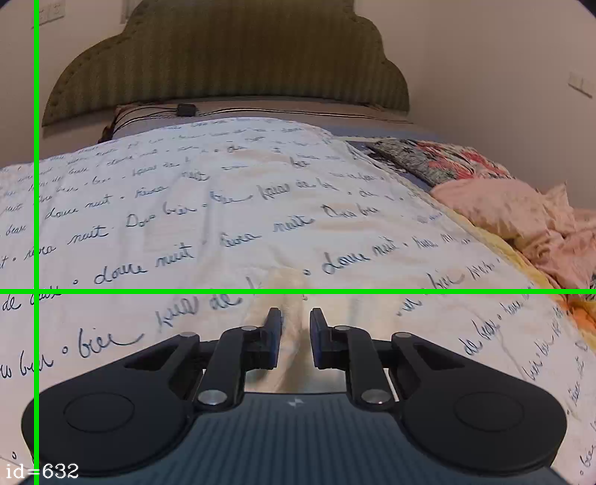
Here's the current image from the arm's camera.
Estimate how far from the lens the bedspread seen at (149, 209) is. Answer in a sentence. That's 26.2 centimetres.
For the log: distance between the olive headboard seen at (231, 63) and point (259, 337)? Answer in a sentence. My estimate is 129.3 centimetres.
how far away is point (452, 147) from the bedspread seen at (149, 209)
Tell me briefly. 96.7 centimetres or so.
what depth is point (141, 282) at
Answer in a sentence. The depth is 18.7 centimetres.
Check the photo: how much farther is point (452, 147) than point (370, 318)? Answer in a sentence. Depth difference is 66.6 centimetres.
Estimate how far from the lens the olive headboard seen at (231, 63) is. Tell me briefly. Maybe 101.4 centimetres.
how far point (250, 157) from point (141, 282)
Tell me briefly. 26.0 centimetres or so.
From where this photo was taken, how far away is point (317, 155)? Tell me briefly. Around 43.0 centimetres.
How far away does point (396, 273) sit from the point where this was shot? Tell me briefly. 23.6 centimetres or so.
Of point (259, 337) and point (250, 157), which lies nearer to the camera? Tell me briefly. Point (259, 337).
